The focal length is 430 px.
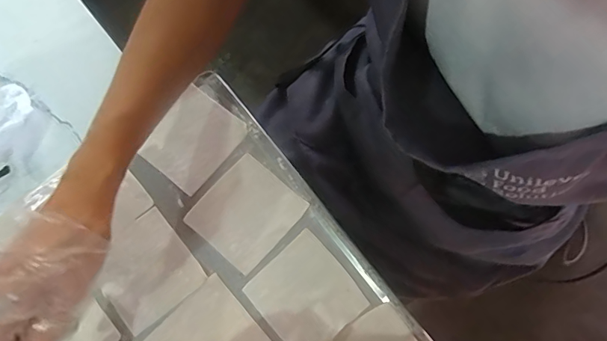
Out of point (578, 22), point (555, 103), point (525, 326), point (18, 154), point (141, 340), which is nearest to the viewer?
point (578, 22)

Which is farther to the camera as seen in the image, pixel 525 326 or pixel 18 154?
pixel 525 326

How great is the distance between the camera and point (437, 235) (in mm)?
441

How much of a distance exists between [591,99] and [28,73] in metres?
0.471

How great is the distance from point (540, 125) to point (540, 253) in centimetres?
25.4

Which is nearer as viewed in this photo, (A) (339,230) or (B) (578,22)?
(B) (578,22)

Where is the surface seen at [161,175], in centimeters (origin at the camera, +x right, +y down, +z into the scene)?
(-13.0, 0.4, 39.1)

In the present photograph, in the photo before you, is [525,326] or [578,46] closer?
[578,46]

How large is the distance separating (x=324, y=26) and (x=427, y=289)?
102.8cm

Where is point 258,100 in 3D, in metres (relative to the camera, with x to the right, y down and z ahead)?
(-0.144, -0.222, 1.360)

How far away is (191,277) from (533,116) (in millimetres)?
286

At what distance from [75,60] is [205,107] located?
0.154 metres

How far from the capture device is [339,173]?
0.482 meters

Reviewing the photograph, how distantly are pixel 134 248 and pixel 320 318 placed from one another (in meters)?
0.172

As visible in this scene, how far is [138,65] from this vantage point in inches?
12.07

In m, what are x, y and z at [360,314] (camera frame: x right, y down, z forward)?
(0.047, 0.118, 0.350)

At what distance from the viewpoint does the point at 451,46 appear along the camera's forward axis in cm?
28.2

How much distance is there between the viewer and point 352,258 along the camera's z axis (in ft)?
1.204

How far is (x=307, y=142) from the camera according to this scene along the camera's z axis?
489 mm

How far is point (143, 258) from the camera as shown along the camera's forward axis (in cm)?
37.2

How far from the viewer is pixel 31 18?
0.444 metres

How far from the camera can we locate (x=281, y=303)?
360mm

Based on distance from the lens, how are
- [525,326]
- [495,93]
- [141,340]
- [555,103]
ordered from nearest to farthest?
[555,103] < [495,93] < [141,340] < [525,326]
